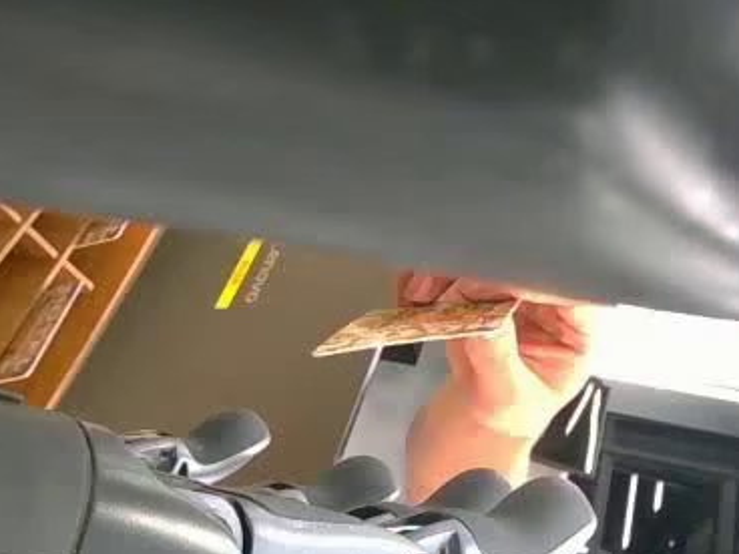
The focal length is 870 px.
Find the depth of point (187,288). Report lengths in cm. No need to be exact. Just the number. 66
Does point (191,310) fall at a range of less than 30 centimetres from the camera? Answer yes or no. No.
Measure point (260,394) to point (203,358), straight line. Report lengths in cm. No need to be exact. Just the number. 6
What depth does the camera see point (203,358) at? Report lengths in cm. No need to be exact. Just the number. 61
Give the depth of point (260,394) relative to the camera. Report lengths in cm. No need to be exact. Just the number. 57
